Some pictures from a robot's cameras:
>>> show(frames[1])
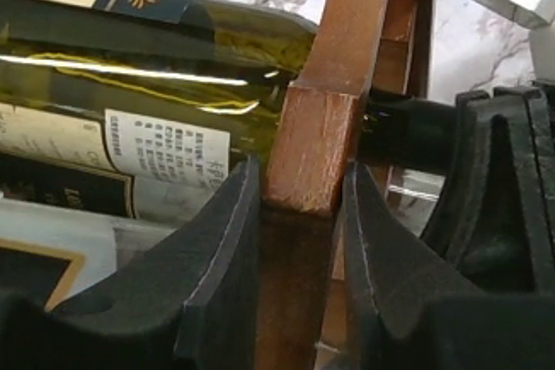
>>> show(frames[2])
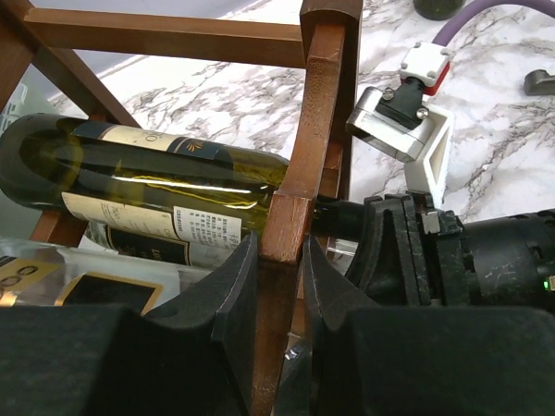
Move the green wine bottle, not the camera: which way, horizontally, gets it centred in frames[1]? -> right
